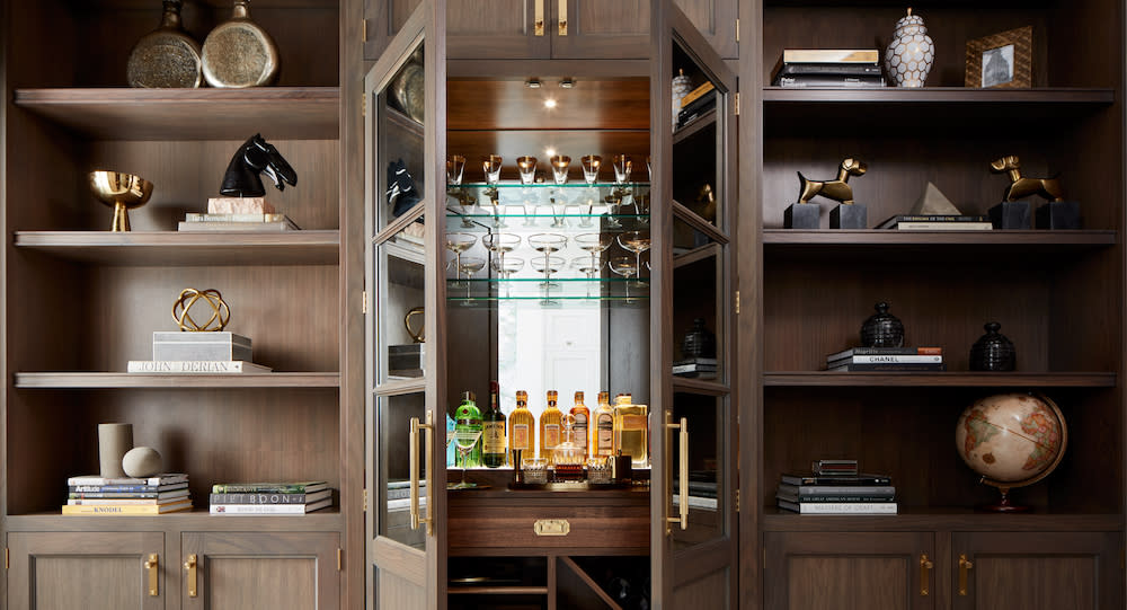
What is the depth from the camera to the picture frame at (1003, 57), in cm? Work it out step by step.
Opposite edges: (965, 57), (1032, 57)
True span parallel to the image plane ≈ 21.7 cm
Span in pixels = 1032 - 965 = 67 px
Focal length ≈ 930 px
Depth = focal length * true span / span in pixels = 930 * 21.7 / 67 = 301.2 cm
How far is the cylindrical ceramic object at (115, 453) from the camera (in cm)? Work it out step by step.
Opposite edges: (114, 422), (117, 478)
True span parallel to the image plane ≈ 17.9 cm
Span in pixels = sqrt((117 - 114)^2 + (478 - 422)^2) = 56 px
Depth = focal length * true span / span in pixels = 930 * 17.9 / 56 = 297.3 cm
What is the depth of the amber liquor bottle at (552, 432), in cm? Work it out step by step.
Opposite edges: (552, 390), (552, 465)
True span parallel to the image plane ≈ 26.0 cm
Span in pixels = 465 - 390 = 75 px
Depth = focal length * true span / span in pixels = 930 * 26.0 / 75 = 322.4 cm
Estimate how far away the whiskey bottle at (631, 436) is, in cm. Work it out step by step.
Opposite edges: (632, 396), (632, 468)
True span parallel to the image plane ≈ 24.8 cm
Span in pixels = 468 - 396 = 72 px
Depth = focal length * true span / span in pixels = 930 * 24.8 / 72 = 320.3 cm
